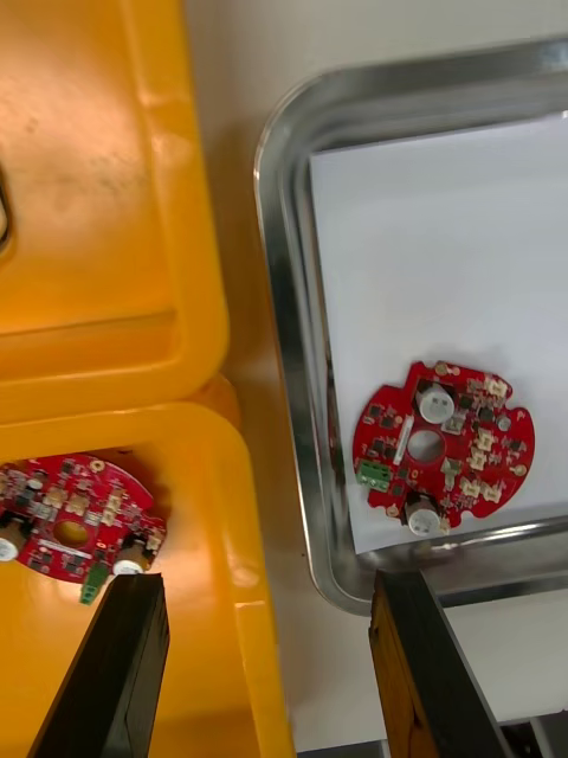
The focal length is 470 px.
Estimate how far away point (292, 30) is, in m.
0.188
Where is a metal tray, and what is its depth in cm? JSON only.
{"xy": [437, 96], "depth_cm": 17.4}
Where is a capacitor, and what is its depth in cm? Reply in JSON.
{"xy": [434, 404], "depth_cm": 21.9}
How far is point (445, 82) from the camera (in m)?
0.169
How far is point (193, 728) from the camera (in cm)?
30.2
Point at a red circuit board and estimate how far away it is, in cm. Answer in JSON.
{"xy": [484, 454], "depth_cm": 23.6}
